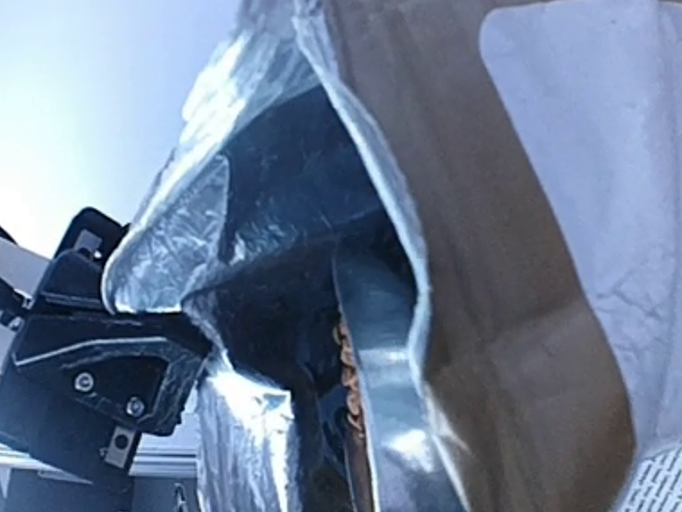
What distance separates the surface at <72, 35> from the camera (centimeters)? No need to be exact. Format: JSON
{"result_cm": 65}
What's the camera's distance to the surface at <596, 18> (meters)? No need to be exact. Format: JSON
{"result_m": 0.10}
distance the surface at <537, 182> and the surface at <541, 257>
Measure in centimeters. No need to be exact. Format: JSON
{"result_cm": 1}
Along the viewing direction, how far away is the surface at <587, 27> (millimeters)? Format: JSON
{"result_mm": 95}
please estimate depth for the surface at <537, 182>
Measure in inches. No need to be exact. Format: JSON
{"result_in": 4}
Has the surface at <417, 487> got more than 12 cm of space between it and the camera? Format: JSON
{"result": false}
